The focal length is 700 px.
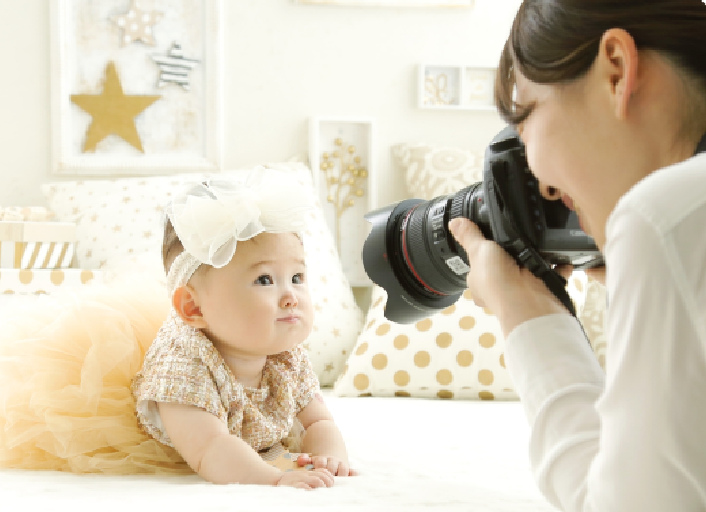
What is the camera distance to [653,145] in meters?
0.54

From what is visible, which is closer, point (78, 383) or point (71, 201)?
point (78, 383)

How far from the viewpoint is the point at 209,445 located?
0.92 meters

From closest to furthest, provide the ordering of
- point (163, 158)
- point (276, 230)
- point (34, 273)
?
point (276, 230) < point (34, 273) < point (163, 158)

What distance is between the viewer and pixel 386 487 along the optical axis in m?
0.84

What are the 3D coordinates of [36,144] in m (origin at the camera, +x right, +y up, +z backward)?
(-0.97, 0.34, -2.12)

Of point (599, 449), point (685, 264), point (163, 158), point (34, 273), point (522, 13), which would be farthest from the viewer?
point (163, 158)

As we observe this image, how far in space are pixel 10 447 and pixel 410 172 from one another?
143 cm

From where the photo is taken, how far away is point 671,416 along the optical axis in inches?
16.7

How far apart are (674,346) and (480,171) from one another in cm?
164

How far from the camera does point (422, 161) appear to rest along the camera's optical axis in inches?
83.0

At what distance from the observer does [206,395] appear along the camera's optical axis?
959 millimetres

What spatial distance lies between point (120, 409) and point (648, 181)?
853 millimetres

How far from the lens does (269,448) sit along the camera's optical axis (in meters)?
1.07

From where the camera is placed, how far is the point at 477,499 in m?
0.80

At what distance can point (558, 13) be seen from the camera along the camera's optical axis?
566 mm

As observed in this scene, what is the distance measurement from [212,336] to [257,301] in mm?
102

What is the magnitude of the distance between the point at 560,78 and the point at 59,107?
189cm

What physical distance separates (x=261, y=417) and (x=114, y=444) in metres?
0.21

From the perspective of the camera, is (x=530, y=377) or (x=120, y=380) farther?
(x=120, y=380)

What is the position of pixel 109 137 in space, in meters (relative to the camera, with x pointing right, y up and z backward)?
(-0.75, 0.36, -2.14)

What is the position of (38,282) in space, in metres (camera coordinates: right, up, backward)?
(-0.76, -0.06, -1.67)

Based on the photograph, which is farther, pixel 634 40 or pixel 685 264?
pixel 634 40
